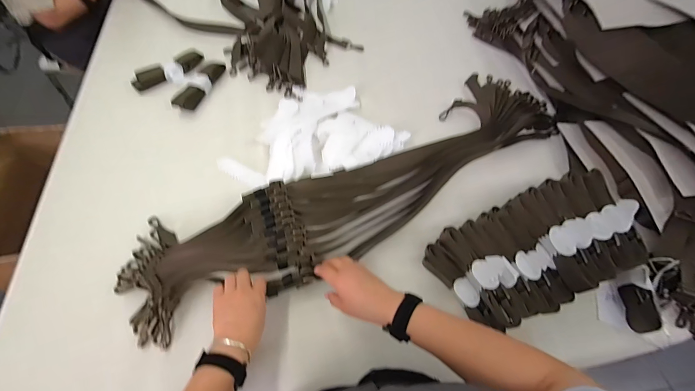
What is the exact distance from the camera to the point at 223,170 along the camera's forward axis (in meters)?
0.73

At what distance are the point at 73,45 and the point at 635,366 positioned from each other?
2.60 m

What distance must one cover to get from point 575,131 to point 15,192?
154.3 centimetres

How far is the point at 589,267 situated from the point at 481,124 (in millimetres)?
451

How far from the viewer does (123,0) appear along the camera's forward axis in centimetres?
105.0

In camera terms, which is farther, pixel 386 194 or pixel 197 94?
pixel 197 94

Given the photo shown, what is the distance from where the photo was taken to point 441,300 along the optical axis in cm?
61.7

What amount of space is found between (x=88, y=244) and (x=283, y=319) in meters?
0.40

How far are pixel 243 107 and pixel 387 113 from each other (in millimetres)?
386

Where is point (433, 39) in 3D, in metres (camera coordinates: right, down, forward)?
(0.289, -0.520, 1.063)

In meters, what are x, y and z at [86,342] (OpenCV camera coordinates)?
(-0.439, 0.246, 0.534)

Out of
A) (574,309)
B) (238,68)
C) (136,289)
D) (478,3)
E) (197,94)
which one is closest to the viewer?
(136,289)

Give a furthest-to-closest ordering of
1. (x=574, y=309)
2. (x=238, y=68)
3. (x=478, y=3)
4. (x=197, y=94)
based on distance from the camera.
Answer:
(x=478, y=3)
(x=238, y=68)
(x=197, y=94)
(x=574, y=309)

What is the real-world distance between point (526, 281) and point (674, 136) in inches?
20.02

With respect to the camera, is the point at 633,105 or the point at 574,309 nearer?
the point at 574,309

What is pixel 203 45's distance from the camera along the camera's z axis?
3.123 ft

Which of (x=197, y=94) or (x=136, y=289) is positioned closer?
(x=136, y=289)

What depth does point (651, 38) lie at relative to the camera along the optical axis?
783 mm

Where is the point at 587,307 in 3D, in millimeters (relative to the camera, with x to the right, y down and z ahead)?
(469, 218, 621)

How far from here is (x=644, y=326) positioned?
0.58 meters

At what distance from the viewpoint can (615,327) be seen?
1.985ft

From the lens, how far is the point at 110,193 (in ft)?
2.22

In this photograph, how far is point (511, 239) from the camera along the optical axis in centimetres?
58.3
